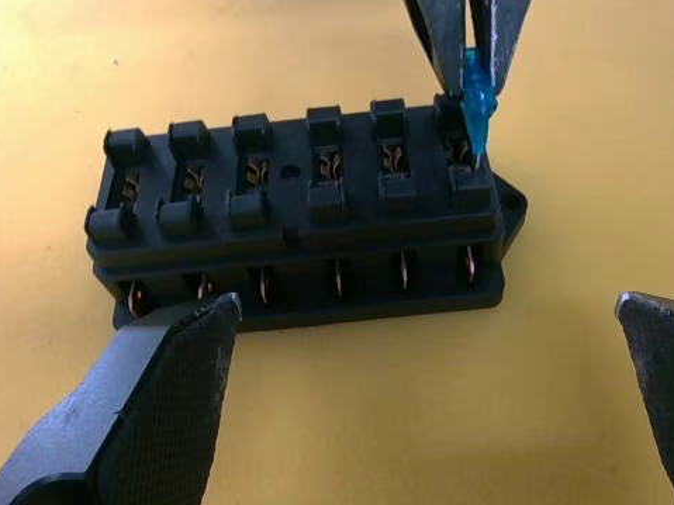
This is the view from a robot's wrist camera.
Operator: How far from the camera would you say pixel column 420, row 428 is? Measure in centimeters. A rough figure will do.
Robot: 12
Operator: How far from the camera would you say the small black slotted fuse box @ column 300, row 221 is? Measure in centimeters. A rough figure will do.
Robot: 12
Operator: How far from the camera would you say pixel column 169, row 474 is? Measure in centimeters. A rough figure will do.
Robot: 7
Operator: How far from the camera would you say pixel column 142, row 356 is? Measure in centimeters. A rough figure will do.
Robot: 7
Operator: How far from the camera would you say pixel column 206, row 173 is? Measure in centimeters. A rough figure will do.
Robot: 13
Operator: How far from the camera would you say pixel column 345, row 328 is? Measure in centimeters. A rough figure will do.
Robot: 14
